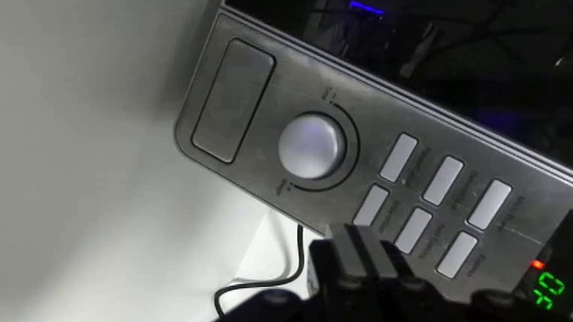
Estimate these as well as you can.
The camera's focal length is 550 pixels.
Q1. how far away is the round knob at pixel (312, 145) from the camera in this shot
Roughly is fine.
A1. approximately 26 cm

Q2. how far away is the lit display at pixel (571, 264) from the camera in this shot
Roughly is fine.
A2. approximately 23 cm

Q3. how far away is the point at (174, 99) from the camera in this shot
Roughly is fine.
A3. approximately 32 cm

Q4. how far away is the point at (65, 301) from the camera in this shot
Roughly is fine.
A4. approximately 32 cm

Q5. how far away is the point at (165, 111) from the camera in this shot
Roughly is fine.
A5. approximately 32 cm

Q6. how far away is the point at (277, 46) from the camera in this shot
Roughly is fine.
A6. approximately 27 cm

